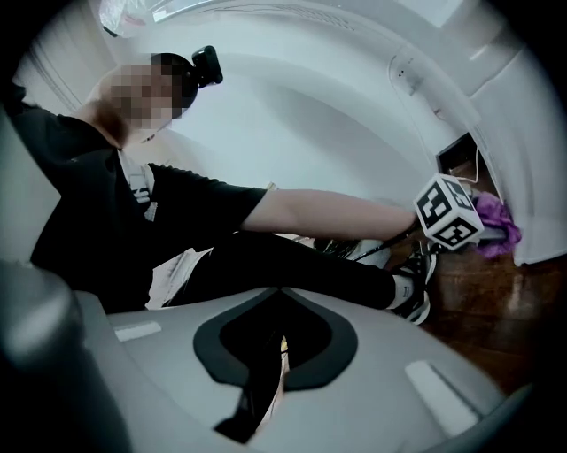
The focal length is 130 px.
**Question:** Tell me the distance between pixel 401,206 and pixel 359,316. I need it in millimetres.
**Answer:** 535 mm

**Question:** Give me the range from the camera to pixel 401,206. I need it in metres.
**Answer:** 0.395 m

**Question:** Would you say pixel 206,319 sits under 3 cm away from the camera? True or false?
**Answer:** false

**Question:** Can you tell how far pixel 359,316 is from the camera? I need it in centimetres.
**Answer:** 5.9 cm

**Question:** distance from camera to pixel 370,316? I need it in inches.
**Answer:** 2.2 in

